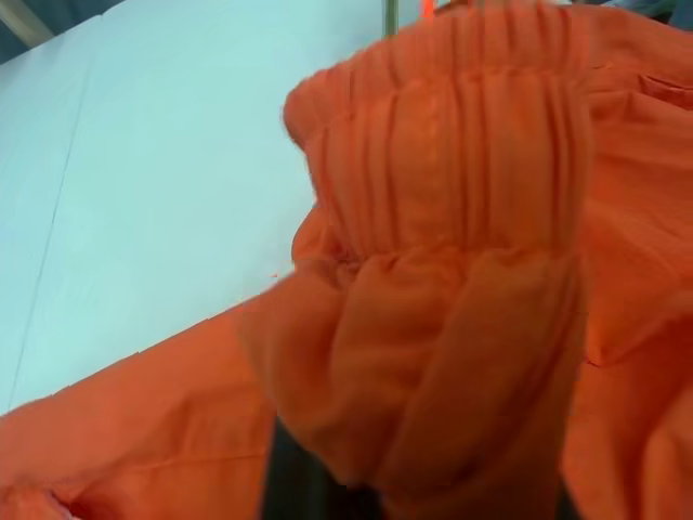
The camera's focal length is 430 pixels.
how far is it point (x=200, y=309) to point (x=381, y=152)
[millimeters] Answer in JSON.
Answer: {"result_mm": 195}
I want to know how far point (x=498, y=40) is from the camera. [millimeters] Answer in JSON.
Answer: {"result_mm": 70}
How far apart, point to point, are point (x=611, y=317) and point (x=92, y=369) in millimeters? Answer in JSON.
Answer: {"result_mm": 269}
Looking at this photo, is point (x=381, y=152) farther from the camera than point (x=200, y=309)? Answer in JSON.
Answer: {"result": false}
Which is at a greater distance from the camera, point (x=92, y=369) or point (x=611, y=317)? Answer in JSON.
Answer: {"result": "point (x=92, y=369)"}
